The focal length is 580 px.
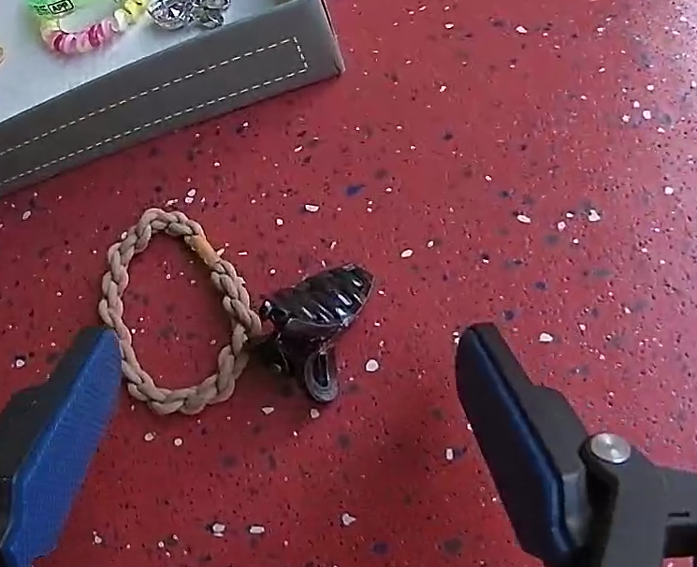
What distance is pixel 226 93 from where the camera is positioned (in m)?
0.173

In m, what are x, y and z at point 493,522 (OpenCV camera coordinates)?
(0.035, 0.058, 0.126)

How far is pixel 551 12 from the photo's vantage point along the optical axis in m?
0.171

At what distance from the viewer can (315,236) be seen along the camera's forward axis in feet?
0.531

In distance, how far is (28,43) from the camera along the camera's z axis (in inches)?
8.73

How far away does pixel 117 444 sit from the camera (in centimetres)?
15.1

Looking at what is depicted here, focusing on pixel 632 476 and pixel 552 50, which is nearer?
pixel 632 476

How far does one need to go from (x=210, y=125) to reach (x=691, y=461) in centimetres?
17.7

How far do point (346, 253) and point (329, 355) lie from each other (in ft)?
0.099

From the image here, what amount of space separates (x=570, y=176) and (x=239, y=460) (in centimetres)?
11.7

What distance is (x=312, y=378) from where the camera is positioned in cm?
14.0

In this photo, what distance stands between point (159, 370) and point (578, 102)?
146 millimetres

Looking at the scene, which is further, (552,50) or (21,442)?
(552,50)

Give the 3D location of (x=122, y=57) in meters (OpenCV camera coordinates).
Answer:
(-0.089, -0.087, 0.201)

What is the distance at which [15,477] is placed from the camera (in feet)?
0.227

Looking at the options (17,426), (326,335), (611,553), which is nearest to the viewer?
(611,553)

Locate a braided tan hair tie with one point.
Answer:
(176,315)

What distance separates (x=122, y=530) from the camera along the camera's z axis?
0.466 feet
